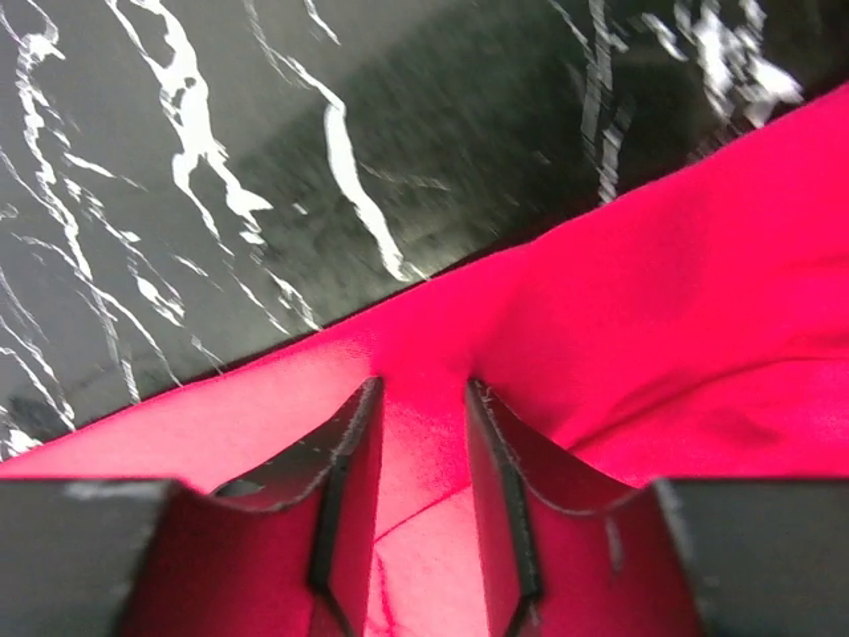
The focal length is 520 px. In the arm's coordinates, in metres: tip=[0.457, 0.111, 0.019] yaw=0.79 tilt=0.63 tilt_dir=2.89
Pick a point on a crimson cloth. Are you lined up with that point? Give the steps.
Crimson cloth: pixel (667, 332)
Where the gripper would land, going straight down: (426, 387)
Gap right in the image ~ 0.062 m
Gap up in the image ~ 0.024 m
Image right, in the arm's axes = (cos(yaw), sin(yaw)) = (cos(0.79), sin(0.79)) = (0.704, 0.710)
Image up, in the arm's axes = (-sin(yaw), cos(yaw)) = (-0.710, 0.704)
Move = gap right * image right + gap up * image up = 0.062 * (0.704, 0.710) + 0.024 * (-0.710, 0.704) = (0.027, 0.061) m
Goal = tip + move = (0.457, 0.111) + (0.027, 0.061) = (0.484, 0.172) m
Distance to move = sqrt(0.027**2 + 0.061**2) = 0.067 m
Lined up (within 0.02 m)? 0.067 >= 0.02, so no
